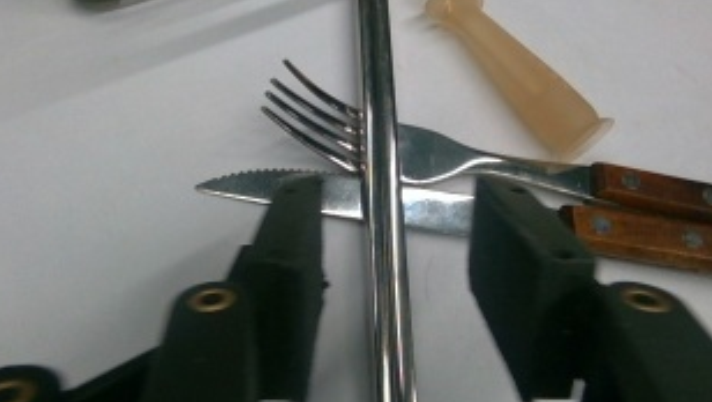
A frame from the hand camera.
Query: Which object lies further away from the lens, the riveted wooden handle located at (646, 236) or the pale tan plastic handle located at (516, 82)?
A) the pale tan plastic handle B) the riveted wooden handle
Result: A
Query: From the camera, how far is the long metal chopstick located at (380, 209)?
A) 513 mm B) 338 mm C) 223 mm D) 147 mm
Result: D
Query: I want to know how far the fork located at (442, 153) is from the camera.
A) 160 mm B) 348 mm C) 74 mm
Result: A
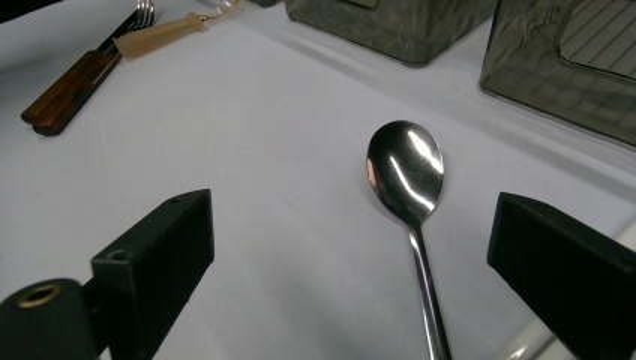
Query: Which object lies further away from the lens, the shiny metal spoon located at (407, 174) or point (164, 215)?
A) the shiny metal spoon located at (407, 174) B) point (164, 215)
Result: A
Query: From the camera, how far is point (420, 285)?
A) 73 mm B) 127 mm
Result: B
Query: I want to know how far point (162, 161) is from the camera.
A) 200 mm B) 61 mm C) 111 mm D) 362 mm
Result: A
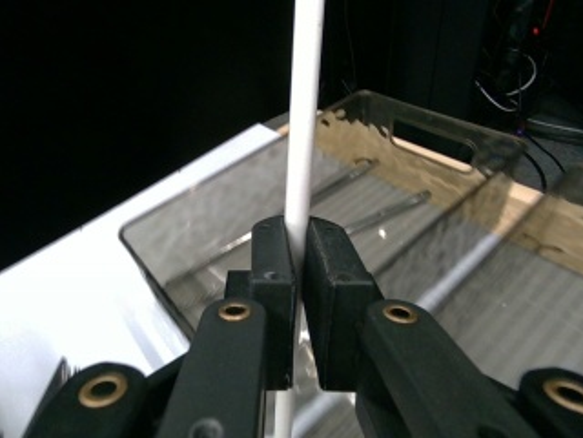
Query: Which object lies further away from the lens, point (334, 367) or point (181, 104)?
A) point (181, 104) B) point (334, 367)
Result: A
Query: From the camera, how far is point (419, 187)?
A) 380 mm B) 589 mm C) 244 mm
Result: A
Query: I want to know how far point (551, 135) is from the camera.
A) 2216 mm B) 1520 mm
Result: B
